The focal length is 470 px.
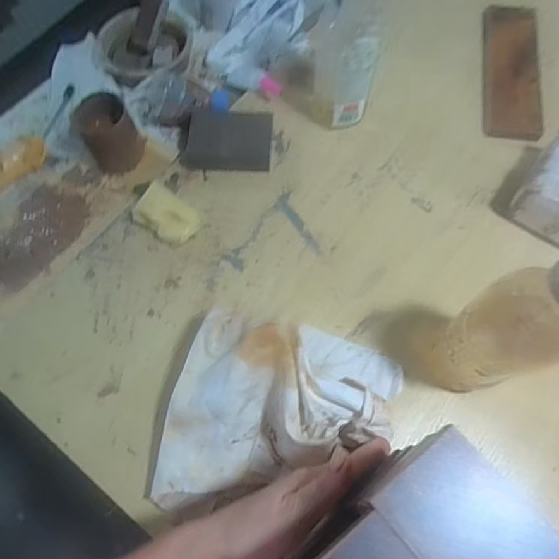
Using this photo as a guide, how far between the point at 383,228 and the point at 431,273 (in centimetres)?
7.1

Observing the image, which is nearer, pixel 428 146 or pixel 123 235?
pixel 123 235

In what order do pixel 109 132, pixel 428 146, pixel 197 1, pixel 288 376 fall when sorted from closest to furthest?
pixel 288 376
pixel 109 132
pixel 428 146
pixel 197 1

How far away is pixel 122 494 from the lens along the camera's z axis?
0.408 metres

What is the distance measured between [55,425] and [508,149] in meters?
0.585

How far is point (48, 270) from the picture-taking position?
502 millimetres

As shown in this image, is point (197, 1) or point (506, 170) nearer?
point (506, 170)

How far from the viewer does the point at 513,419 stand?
44.0cm

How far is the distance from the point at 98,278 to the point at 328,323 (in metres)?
0.250

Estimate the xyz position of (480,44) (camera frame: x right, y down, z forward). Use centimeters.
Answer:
(26.5, -31.1, 64.4)

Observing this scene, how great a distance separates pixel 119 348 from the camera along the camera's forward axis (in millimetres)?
465

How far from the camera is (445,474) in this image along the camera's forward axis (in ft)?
0.774

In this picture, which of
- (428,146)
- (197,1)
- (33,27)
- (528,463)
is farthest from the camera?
(33,27)

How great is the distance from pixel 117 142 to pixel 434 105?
388mm

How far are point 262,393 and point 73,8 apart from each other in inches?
58.88

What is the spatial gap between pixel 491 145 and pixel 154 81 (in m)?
0.406

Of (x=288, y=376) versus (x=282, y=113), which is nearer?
(x=288, y=376)

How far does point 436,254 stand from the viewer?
0.515 metres

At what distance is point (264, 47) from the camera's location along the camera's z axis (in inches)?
24.67

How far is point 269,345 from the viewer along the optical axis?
0.397m

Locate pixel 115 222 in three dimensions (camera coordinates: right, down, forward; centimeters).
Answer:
(-18.8, -6.6, 52.7)

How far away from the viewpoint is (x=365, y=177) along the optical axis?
55.5cm

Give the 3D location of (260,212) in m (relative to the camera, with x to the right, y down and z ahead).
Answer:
(-0.022, -0.076, 0.531)
